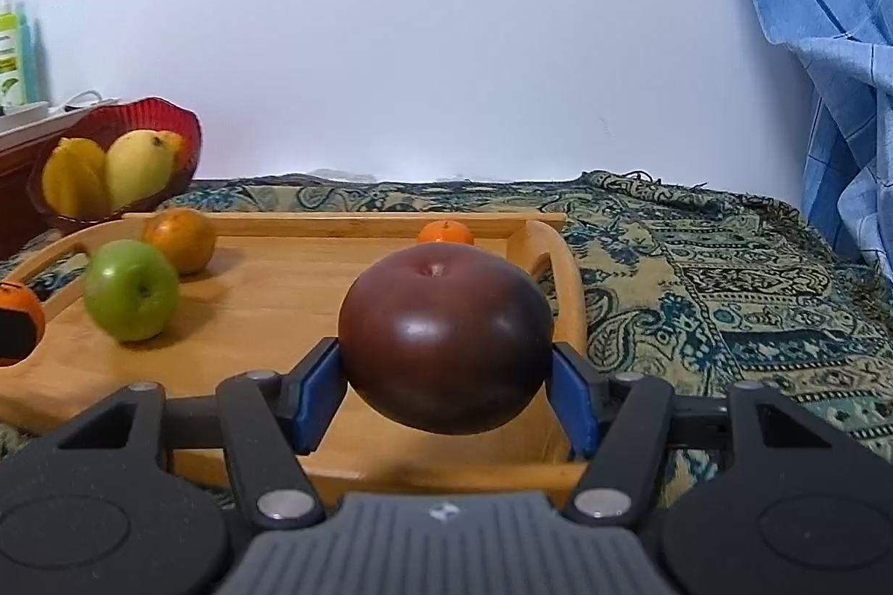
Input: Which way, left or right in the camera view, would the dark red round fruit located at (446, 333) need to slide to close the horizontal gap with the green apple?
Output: Left.
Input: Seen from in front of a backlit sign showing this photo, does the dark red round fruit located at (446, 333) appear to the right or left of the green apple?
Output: Right.
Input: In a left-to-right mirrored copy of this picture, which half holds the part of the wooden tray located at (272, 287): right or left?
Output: Right.
